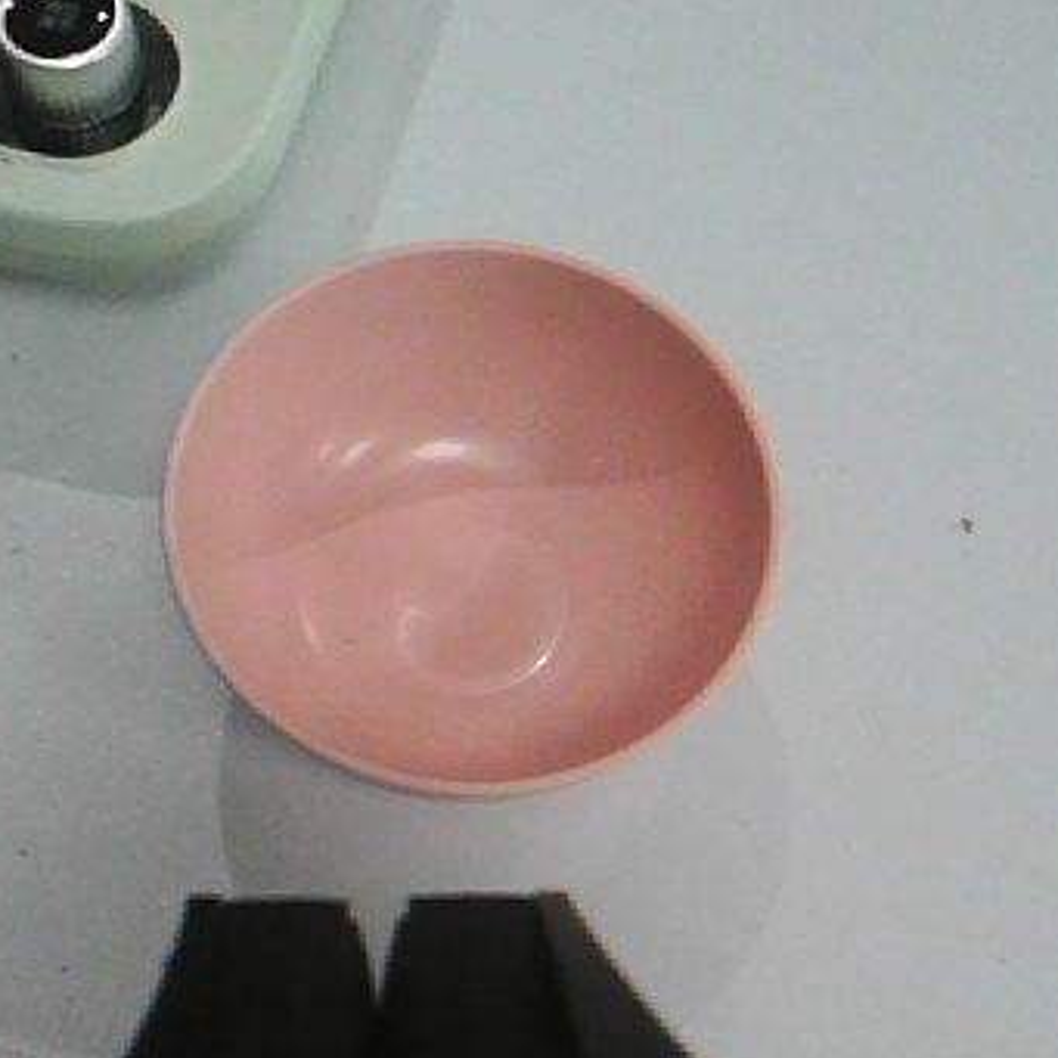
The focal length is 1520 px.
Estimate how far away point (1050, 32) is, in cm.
45.9
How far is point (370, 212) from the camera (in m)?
0.437
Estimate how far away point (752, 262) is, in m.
0.429
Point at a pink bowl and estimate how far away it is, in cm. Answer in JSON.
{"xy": [473, 519], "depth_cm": 38.8}
